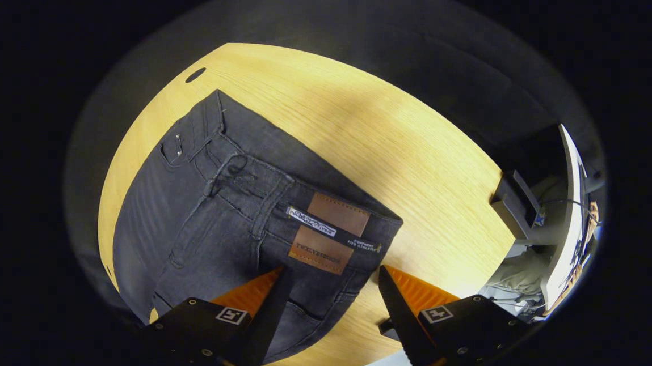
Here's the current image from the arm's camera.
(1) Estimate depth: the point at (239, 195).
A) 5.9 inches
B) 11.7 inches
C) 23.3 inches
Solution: A) 5.9 inches
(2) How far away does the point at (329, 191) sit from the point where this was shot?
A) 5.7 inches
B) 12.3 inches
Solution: A) 5.7 inches
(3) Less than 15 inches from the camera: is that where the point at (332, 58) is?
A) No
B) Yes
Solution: B) Yes
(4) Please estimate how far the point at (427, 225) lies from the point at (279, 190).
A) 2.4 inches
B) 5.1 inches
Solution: B) 5.1 inches
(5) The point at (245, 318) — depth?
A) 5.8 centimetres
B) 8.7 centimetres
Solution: A) 5.8 centimetres
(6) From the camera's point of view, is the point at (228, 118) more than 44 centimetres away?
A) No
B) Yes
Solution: A) No
